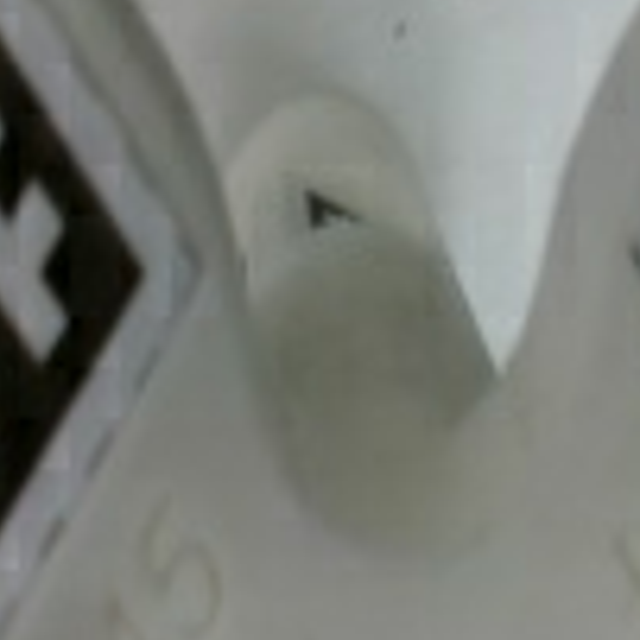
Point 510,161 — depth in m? 0.183 m
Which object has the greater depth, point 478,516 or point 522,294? point 522,294
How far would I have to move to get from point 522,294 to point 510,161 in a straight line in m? 0.015 m
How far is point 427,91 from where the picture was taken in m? 0.179 m
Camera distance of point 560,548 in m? 0.069 m
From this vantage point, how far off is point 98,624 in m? 0.069 m
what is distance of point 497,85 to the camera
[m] 0.180 m
